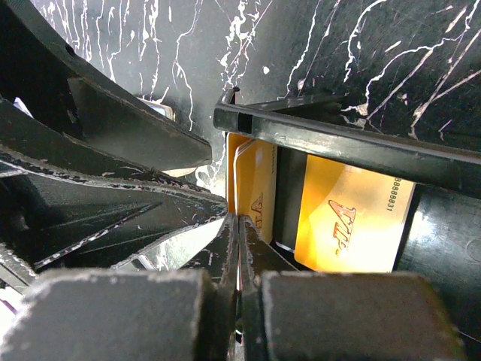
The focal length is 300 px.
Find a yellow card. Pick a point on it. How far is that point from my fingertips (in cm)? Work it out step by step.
Where the fingertips would meet: at (239, 222), depth ≈ 14.9 cm
Yellow card: at (355, 207), depth ≈ 15.3 cm
Ahead = object depth − fingertip depth = 15.3 − 14.9 = 0.4 cm
Right of the fingertips ≈ 6.0 cm
Down from the fingertips ≈ -0.7 cm
Total distance = √(ahead² + right² + down²) = √(0.4² + 6.0² + (-0.7)²) = 6.1 cm
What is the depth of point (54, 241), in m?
0.108
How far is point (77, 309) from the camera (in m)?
0.032
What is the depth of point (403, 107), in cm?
14.2
